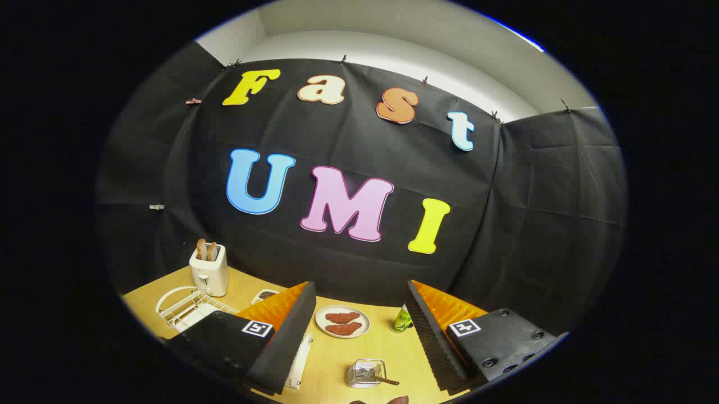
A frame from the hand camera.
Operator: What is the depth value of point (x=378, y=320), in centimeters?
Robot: About 60.7 cm
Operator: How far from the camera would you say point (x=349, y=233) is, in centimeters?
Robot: About 78.0 cm
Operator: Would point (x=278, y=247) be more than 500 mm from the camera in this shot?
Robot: Yes
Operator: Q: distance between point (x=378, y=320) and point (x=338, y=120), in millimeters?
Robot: About 982 mm
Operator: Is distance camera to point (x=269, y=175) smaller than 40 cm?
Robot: No
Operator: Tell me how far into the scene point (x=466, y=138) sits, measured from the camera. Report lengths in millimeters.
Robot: About 849 mm
